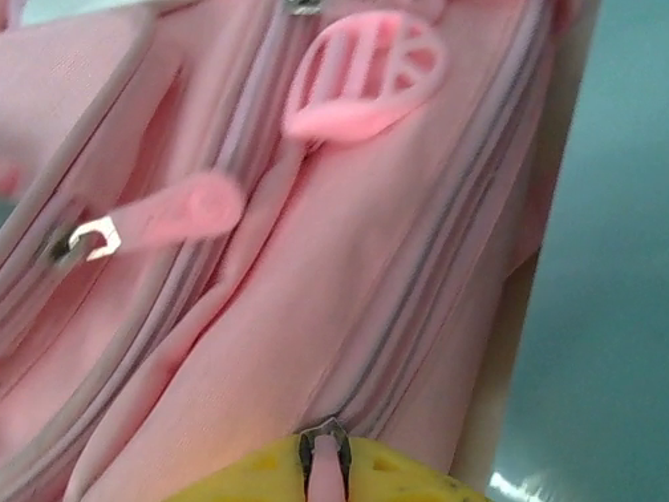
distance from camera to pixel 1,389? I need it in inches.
5 in.

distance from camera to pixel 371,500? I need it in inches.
3 in.

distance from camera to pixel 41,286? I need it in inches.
5 in.

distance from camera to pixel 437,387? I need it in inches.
5 in.

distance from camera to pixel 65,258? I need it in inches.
5 in.

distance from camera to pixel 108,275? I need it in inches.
5 in.

